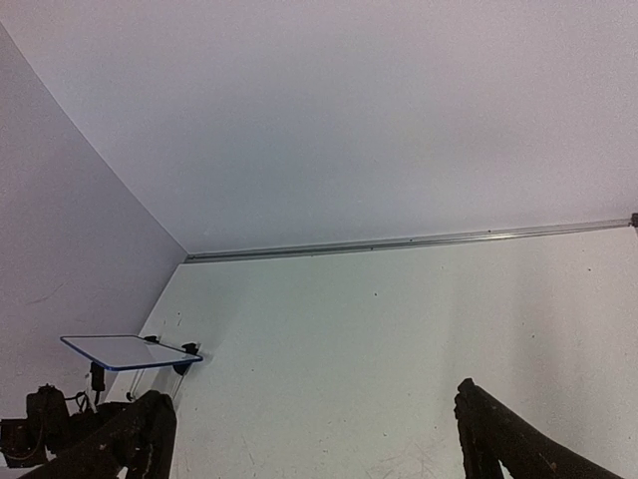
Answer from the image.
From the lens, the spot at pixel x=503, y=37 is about thirty-two centimetres away.
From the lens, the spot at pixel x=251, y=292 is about seventy-three centimetres away.
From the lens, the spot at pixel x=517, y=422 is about seven centimetres away.
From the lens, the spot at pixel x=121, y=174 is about eighty-one centimetres away.
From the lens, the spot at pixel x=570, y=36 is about twenty-eight centimetres away.
